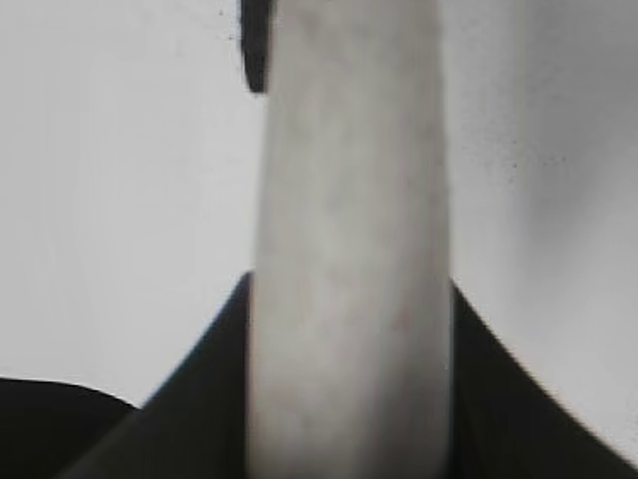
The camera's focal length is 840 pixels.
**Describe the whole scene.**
A blurry, pale, upright object runs through the middle of the view from top to bottom. Behind it is a light surface with small dark specks and a soft shadow on the right. Dark shapes fill parts of the lower edge, and a small dark piece shows near the top.

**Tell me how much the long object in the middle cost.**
Can't tell from the photo.

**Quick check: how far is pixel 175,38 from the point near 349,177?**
0.163 meters

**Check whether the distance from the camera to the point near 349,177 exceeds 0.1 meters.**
no

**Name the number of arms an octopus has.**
An octopus has eight arms.

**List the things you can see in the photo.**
A pale upright bar-like object, a pale speckled surface, and several dark shapes along the bottom and top edges.

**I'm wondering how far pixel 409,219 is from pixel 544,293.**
0.194 meters

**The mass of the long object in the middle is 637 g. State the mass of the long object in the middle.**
637 g

